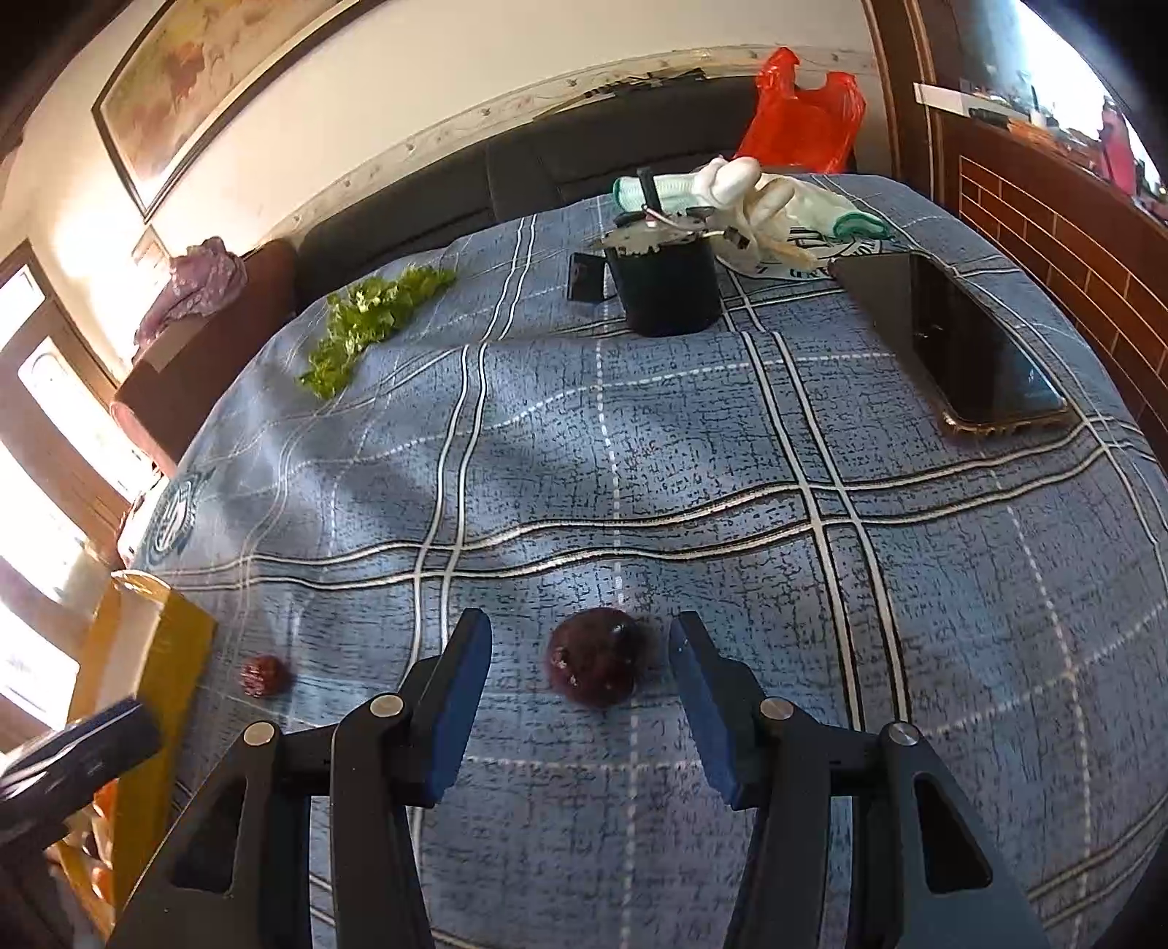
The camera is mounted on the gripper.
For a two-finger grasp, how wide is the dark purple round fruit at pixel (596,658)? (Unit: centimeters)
Probably around 2.8 centimeters.
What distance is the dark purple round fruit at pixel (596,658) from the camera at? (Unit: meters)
It's 0.118 meters away.
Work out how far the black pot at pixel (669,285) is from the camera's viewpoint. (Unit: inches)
I'd say 8.0 inches.
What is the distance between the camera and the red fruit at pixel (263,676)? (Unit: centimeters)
Somewhere near 15.8 centimeters.
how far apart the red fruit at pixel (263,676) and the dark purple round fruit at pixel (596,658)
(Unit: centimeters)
Somewhere around 15.8 centimeters.
